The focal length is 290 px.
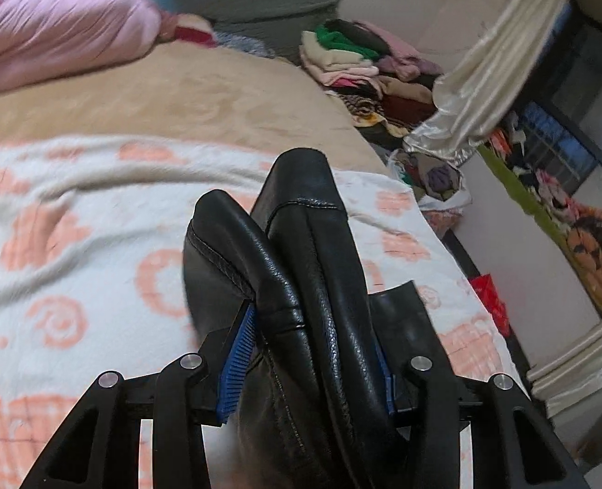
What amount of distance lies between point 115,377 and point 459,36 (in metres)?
2.64

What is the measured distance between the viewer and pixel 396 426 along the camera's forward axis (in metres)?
0.06

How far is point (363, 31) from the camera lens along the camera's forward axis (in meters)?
1.33

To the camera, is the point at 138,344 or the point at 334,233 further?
the point at 138,344

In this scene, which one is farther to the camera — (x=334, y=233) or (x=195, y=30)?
(x=195, y=30)

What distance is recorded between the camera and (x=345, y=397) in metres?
0.07

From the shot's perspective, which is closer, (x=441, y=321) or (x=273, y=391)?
(x=273, y=391)

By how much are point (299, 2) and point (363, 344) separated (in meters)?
2.04

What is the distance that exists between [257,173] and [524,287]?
1702 millimetres

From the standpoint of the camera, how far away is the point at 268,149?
0.64m

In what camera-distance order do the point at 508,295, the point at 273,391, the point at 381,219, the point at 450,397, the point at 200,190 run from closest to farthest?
the point at 450,397, the point at 273,391, the point at 200,190, the point at 381,219, the point at 508,295

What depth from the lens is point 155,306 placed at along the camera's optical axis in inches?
11.11

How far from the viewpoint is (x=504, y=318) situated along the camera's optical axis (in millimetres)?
1259

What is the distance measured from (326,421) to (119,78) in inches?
35.84

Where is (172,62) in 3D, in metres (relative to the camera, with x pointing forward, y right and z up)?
(0.824, -0.481, 0.676)

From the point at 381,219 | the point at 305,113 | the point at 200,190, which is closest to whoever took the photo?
the point at 200,190

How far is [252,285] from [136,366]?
0.21 m

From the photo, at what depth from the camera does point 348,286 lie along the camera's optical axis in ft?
0.31

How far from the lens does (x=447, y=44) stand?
65.92 inches

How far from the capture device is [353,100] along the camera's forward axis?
144.0 centimetres

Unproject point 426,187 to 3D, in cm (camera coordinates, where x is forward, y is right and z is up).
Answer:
(149.1, 71.3, 32.1)

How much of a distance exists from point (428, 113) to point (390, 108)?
32.9 cm

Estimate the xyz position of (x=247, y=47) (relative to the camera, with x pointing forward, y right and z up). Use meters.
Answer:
(1.363, -0.317, 1.150)
